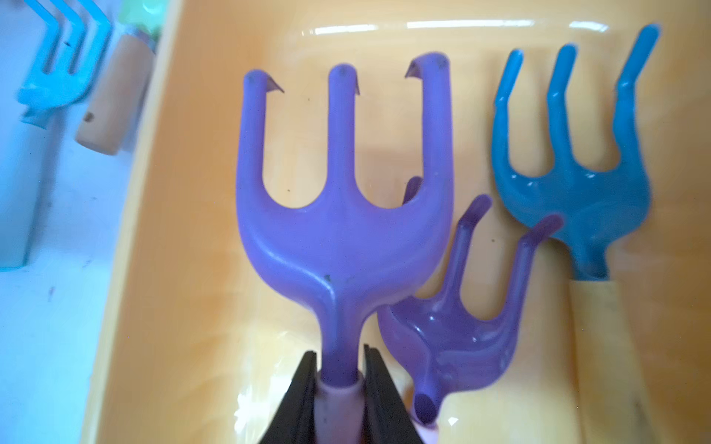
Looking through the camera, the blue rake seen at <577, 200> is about 5.0 in away.
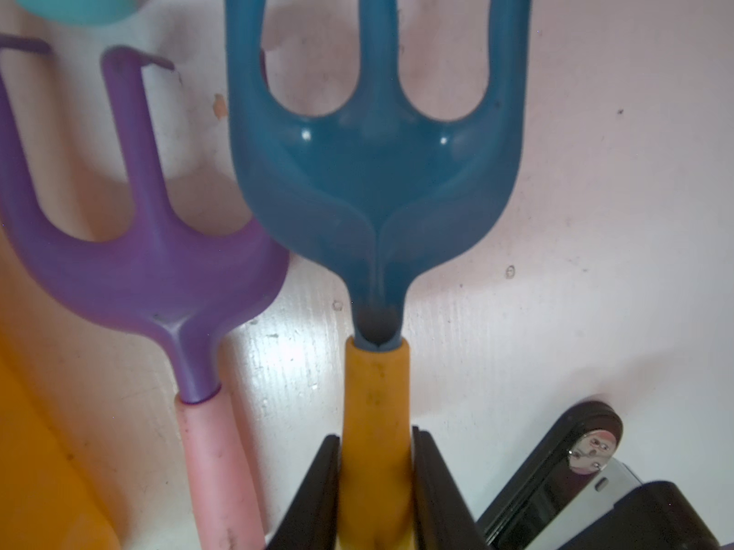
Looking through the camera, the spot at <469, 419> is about 6.2 in away.
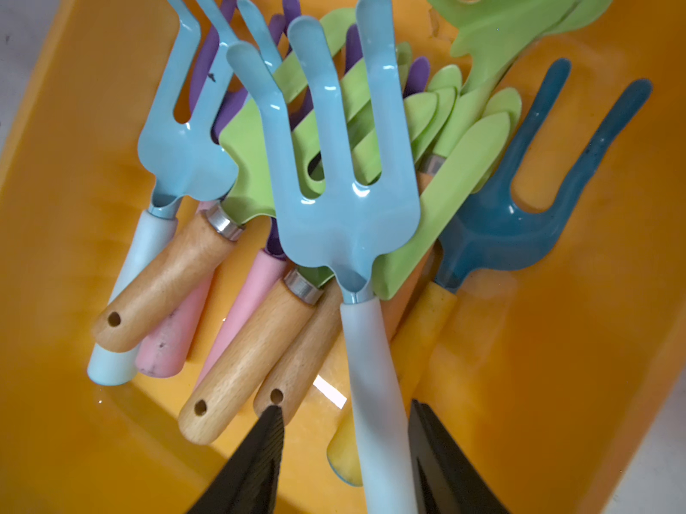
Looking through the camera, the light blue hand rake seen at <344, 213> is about 5.2 in away.
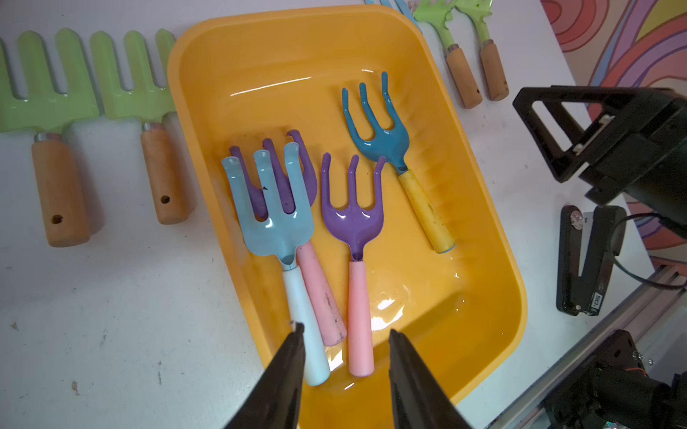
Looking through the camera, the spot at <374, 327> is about 10.3 in away.
